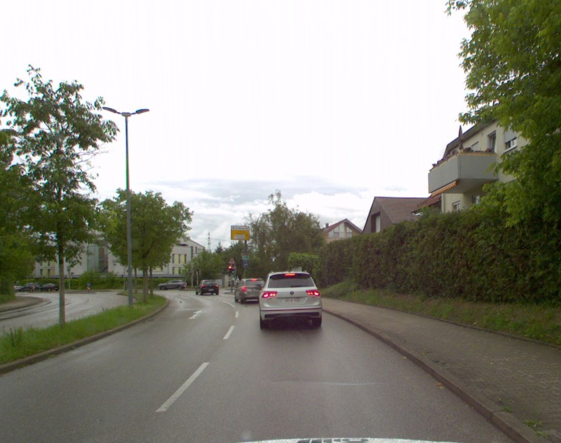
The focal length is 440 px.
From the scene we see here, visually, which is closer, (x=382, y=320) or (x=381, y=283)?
(x=382, y=320)

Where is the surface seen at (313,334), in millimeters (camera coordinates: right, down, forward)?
(897, 2944, 11261)

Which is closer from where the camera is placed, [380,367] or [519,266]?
[380,367]

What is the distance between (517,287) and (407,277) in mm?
6938

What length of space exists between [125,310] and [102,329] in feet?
16.2

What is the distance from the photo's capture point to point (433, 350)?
7.41 meters

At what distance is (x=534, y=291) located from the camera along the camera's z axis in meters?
8.77

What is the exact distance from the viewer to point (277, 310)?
11.8 meters

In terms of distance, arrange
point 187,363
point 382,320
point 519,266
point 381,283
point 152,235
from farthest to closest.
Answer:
point 152,235 > point 381,283 > point 382,320 > point 519,266 > point 187,363

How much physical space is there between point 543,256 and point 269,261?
36.7 metres

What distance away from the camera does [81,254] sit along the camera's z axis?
12465mm

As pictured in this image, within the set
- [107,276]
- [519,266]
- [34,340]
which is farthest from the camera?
[107,276]

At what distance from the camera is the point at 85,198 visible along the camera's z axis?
1424cm

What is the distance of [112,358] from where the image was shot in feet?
29.0

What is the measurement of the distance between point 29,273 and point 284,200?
1098 inches

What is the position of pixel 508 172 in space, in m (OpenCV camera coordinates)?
(4.76, -1.01, 8.85)

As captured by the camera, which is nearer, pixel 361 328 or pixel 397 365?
pixel 397 365

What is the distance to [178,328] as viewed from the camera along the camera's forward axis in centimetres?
1371

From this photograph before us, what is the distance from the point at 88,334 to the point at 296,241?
32.2 m

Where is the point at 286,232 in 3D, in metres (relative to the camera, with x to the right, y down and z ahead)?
(0.80, 1.14, 43.70)

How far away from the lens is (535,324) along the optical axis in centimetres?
791

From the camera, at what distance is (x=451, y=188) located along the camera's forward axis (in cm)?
2398

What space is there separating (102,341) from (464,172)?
1729cm
